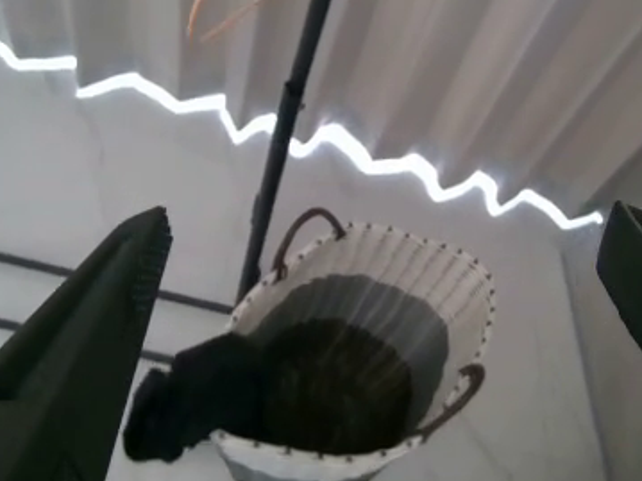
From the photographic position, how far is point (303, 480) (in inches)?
32.26

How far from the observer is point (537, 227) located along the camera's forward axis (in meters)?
1.62

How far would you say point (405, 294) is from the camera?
107.0 cm

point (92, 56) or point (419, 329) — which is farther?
point (92, 56)

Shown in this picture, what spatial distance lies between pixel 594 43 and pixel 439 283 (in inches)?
27.39

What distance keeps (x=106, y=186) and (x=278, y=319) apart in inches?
24.75

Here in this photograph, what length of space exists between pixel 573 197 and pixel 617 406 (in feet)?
1.97

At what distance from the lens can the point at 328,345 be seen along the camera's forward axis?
3.889ft

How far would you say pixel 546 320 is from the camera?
148.5 cm

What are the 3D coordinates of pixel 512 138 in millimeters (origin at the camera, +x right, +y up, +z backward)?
(518, 275, -1543)

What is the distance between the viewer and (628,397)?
1.30 metres

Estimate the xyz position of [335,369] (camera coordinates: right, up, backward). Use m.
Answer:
(0.030, -0.265, -1.193)

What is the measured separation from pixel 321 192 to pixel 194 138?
0.36 meters

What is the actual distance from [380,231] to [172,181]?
696 millimetres

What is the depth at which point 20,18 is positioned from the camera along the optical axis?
1475 millimetres

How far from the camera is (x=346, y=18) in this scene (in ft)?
4.34

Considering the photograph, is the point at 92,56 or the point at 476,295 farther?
the point at 92,56

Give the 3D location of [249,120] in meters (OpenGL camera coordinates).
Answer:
(-0.194, 0.326, -1.584)

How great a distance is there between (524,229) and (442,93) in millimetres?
458

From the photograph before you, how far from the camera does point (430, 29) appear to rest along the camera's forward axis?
1309 mm
